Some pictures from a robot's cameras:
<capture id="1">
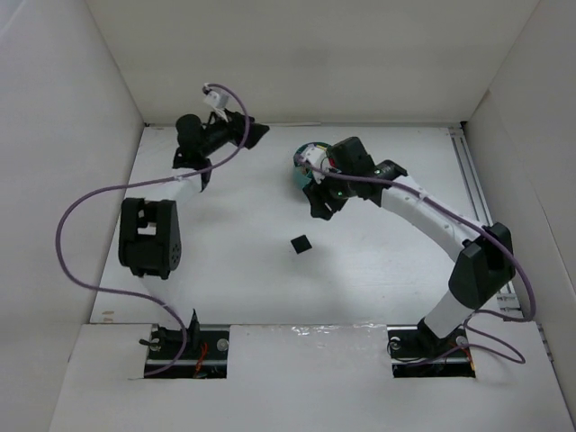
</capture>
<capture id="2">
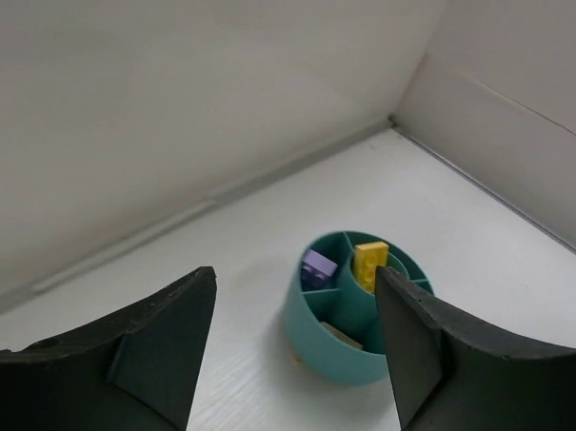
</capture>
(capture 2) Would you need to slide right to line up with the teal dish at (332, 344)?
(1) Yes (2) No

1

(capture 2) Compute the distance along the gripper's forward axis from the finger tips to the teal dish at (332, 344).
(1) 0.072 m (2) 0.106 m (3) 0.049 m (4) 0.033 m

3

